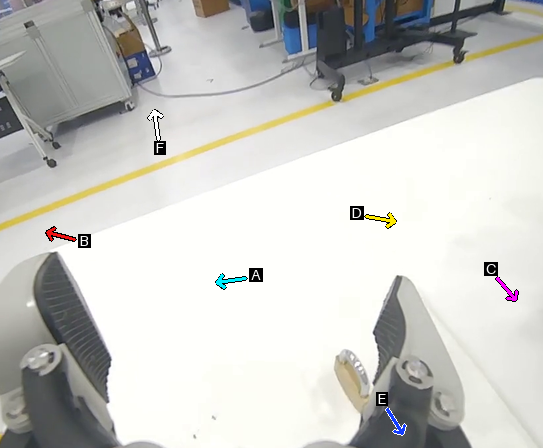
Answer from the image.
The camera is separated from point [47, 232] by 68.2 in.
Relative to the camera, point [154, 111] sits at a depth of 108.9 in.
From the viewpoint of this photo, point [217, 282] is 15.3 in away.
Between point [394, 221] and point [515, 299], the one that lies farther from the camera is point [394, 221].
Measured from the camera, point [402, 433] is 2.7 in away.
